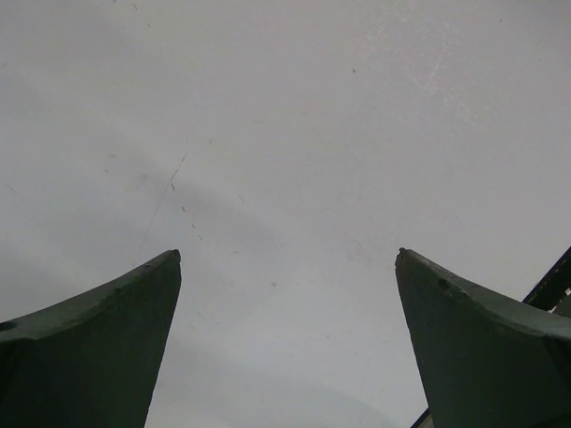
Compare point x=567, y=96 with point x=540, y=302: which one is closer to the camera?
Point x=567, y=96.

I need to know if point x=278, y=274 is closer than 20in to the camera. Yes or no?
Yes.

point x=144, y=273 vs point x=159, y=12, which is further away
Point x=159, y=12.

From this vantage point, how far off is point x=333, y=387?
13.4in.

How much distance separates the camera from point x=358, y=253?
12.0in.

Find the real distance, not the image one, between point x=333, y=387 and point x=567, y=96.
12.3in.

